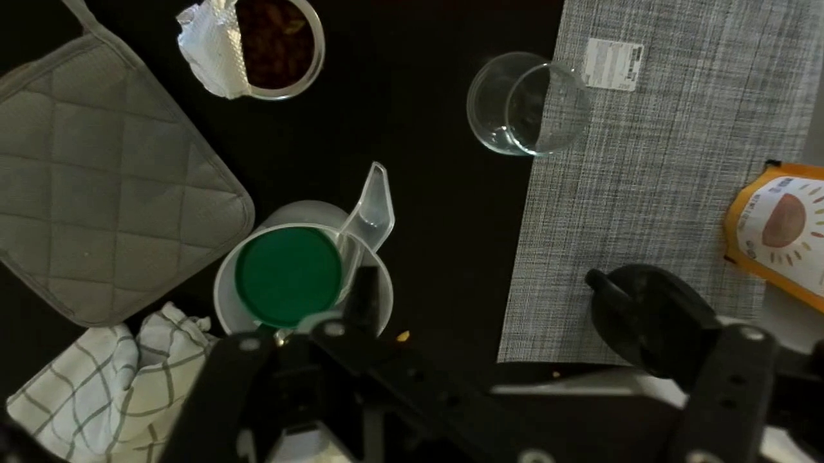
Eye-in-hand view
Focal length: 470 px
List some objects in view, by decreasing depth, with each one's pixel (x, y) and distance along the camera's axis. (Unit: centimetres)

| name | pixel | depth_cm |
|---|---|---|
| orange food packet | [774, 228] | 50.5 |
| gray woven placemat | [725, 88] | 50.5 |
| white paper label | [609, 64] | 47.5 |
| clear drinking glass | [519, 103] | 46.1 |
| gray quilted pot holder | [111, 198] | 41.9 |
| checkered kitchen towel | [114, 395] | 40.9 |
| green round lid | [284, 276] | 38.6 |
| plastic cup with foil | [264, 49] | 37.9 |
| white plastic container | [233, 316] | 37.5 |

